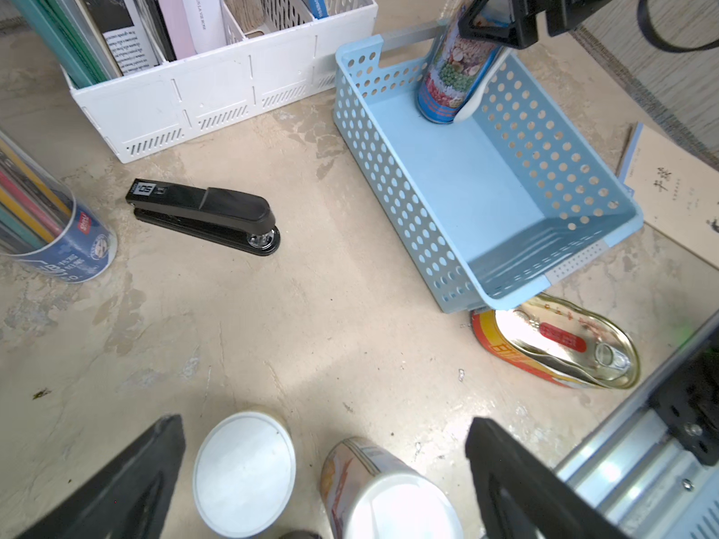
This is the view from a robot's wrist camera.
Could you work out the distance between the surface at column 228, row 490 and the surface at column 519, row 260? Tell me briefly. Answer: It comes to 0.36 meters.
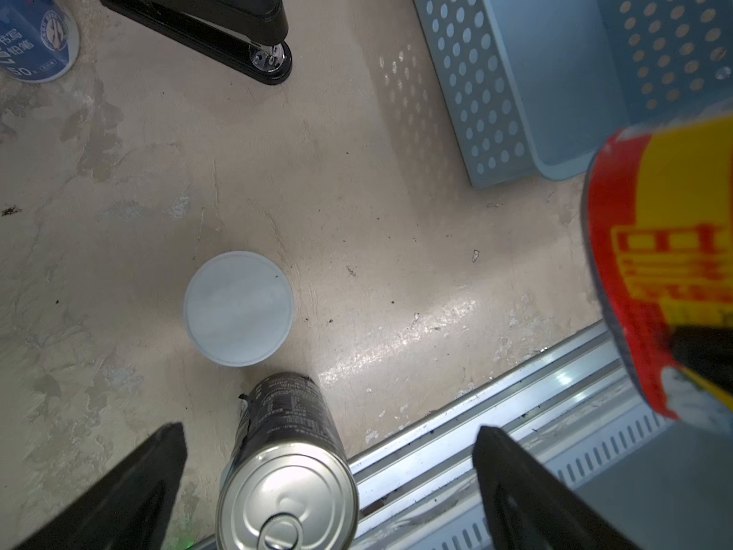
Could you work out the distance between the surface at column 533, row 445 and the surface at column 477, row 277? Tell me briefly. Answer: It comes to 0.16 meters.
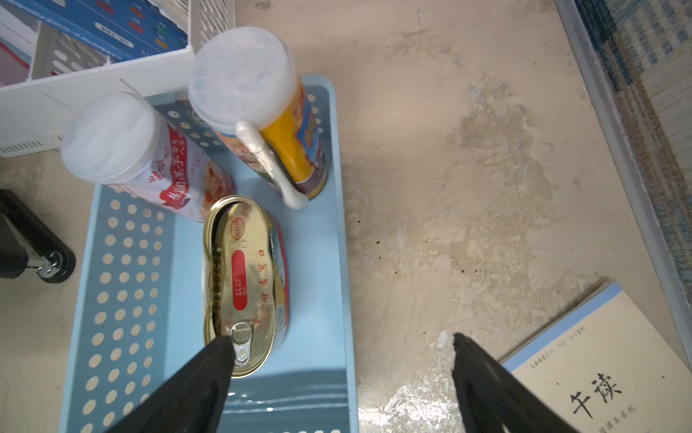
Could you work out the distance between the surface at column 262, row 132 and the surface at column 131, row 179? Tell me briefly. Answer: It comes to 0.11 meters.
